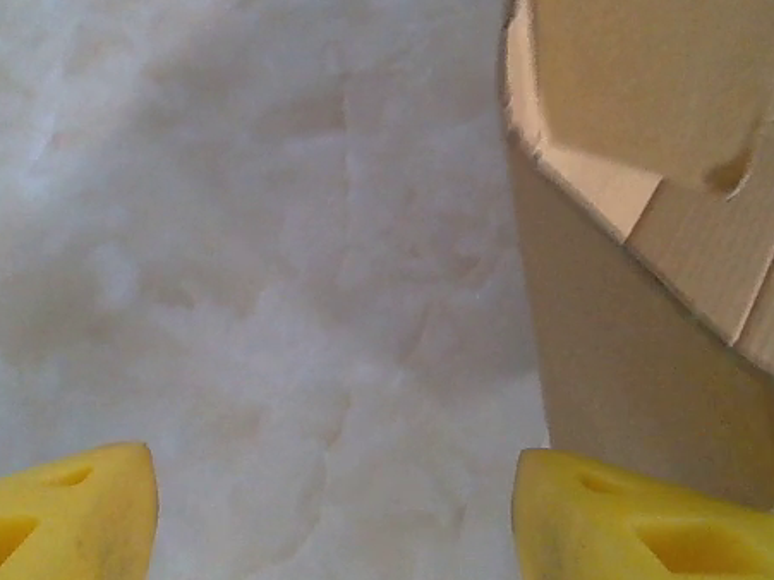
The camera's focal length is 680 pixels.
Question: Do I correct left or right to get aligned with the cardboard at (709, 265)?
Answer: Right.

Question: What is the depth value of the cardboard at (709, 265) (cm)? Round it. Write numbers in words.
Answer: Twenty-five centimetres.

